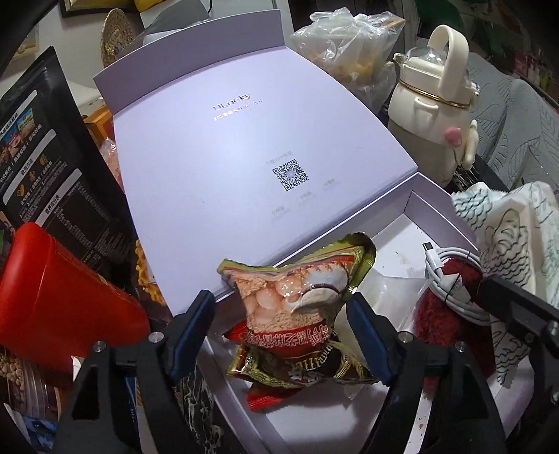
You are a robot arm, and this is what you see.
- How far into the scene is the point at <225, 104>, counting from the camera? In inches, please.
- ~6.1 in
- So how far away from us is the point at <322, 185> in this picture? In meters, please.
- ~0.141 m
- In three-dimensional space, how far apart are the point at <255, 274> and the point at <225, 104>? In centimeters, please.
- ~14.7 cm
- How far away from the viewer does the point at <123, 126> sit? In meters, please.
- ~0.147 m
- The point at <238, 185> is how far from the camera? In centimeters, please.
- ~13.7 cm
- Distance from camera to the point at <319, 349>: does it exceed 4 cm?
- Yep
